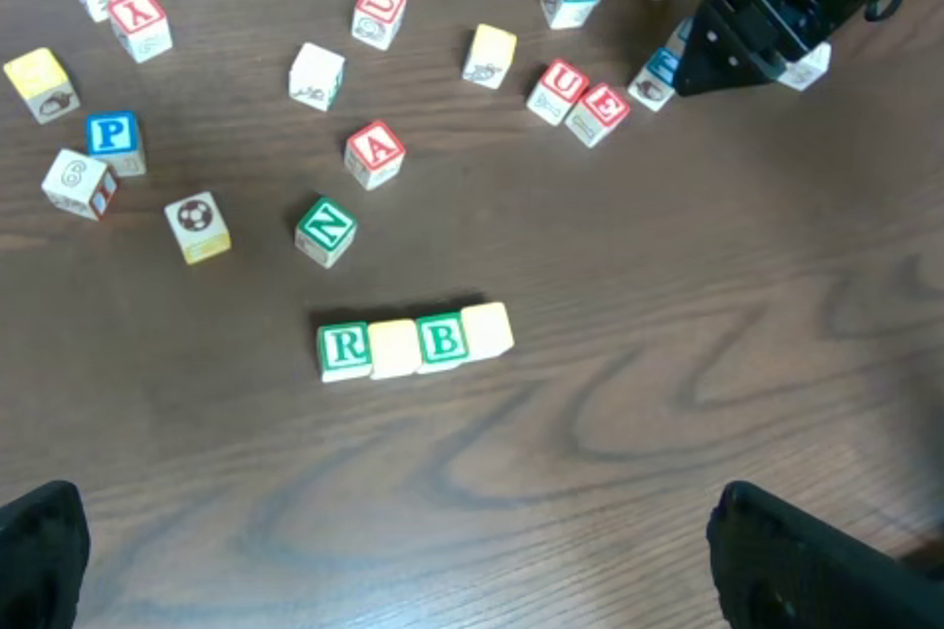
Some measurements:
Which way should the end effector shift to line up with the plain block at 196,222, left or right? -> left
In the approach direction, what's the distance between the fingertips and the plain block at 196,222? -> 0.307 m
How much reach is still needed along the approach axis to get level with the pale yellow-faced cube at 394,335? -> 0.275 m
